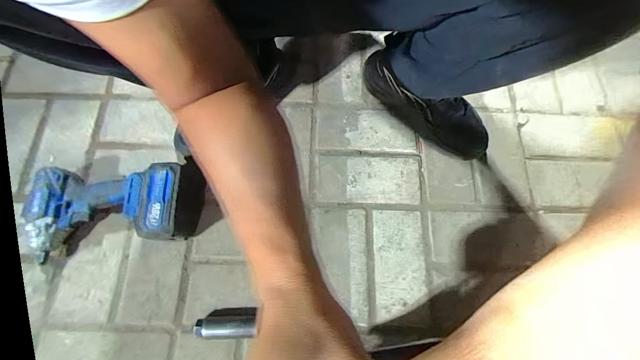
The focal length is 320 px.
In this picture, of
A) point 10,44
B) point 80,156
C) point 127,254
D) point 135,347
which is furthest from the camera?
point 80,156

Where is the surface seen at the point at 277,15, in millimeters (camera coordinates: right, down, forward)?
(-60, -230, 446)

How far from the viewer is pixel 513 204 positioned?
0.564m

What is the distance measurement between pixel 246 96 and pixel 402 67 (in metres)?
0.293

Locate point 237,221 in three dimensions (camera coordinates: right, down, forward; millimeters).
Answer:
(-62, 31, 238)

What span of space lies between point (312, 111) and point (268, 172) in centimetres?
38.1

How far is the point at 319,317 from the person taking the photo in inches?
6.94

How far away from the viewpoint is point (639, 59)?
0.665 meters

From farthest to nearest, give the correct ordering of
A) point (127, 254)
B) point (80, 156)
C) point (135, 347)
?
point (80, 156), point (127, 254), point (135, 347)

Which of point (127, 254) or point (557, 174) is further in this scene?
point (557, 174)

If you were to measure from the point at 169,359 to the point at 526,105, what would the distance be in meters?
0.771

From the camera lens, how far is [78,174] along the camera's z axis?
1.740ft

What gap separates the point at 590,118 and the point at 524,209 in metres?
0.254

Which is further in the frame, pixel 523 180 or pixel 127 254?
pixel 523 180

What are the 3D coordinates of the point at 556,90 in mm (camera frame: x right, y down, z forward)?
(478, -180, 644)

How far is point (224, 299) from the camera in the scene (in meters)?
0.498

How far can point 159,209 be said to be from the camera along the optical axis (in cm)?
45.9

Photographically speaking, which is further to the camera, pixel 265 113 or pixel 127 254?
pixel 127 254

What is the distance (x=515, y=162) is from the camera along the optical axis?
0.593 meters

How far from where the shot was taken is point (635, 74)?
661 mm

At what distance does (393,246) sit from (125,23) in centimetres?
46.4

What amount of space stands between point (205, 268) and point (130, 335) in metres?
0.135

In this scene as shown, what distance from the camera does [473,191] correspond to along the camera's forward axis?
57.2 cm
